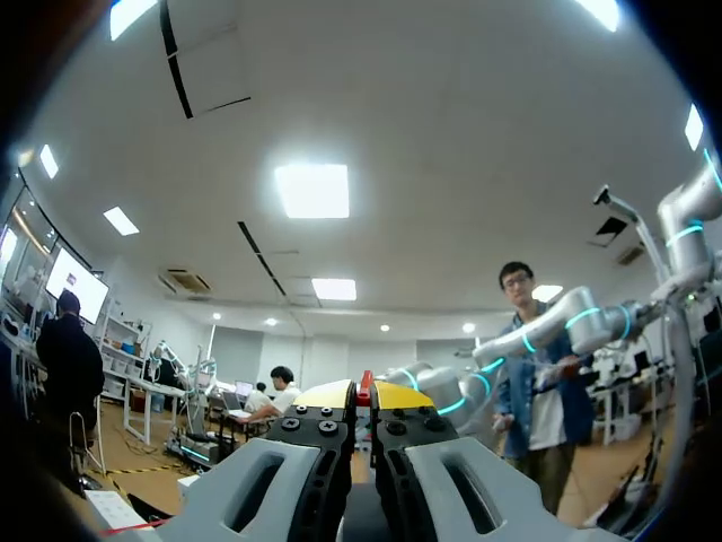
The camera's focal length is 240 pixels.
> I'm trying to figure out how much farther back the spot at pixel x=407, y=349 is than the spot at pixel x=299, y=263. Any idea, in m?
Around 2.18 m.
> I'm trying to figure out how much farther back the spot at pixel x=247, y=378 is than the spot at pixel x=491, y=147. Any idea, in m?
Around 3.37 m.
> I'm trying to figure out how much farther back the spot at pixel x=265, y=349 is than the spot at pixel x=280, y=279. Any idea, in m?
Around 1.85 m.
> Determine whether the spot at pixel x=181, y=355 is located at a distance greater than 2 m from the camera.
Yep.
